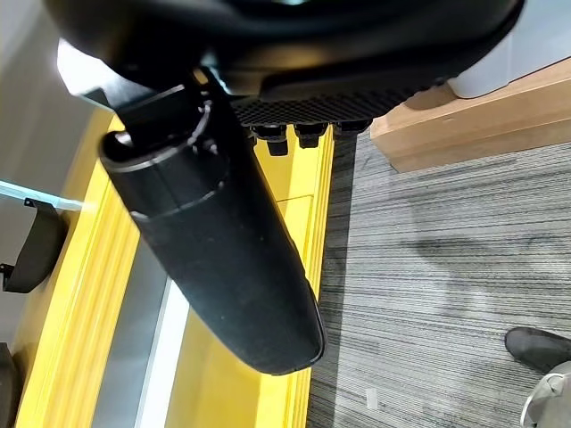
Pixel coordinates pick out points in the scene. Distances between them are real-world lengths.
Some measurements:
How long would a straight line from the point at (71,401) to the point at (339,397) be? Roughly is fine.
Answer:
55 centimeters
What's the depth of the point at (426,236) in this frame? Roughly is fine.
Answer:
63 centimeters
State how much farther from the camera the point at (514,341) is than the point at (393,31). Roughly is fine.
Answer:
43 centimeters
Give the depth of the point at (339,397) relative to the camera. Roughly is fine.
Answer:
64 centimeters
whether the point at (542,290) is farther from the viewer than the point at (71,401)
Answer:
Yes
